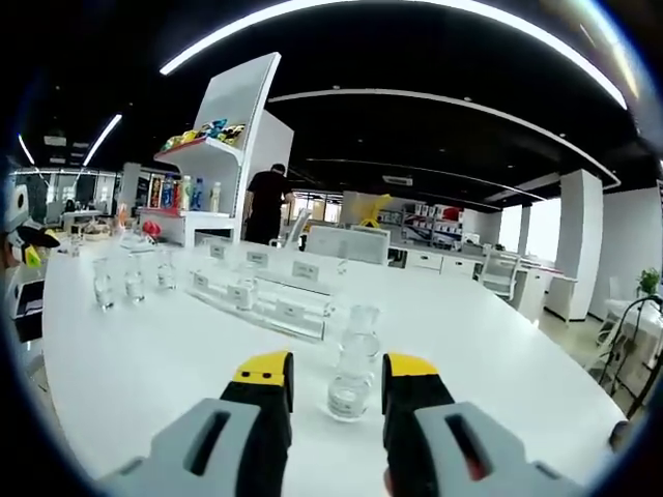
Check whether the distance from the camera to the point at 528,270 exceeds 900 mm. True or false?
True.

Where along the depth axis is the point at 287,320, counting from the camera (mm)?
348 mm.

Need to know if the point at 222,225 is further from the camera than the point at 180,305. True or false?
True.

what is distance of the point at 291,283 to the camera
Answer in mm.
379 mm.

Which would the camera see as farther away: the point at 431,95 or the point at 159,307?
The point at 431,95.

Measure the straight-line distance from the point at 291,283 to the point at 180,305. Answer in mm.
236 mm.

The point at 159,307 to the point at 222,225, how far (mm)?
840 mm.

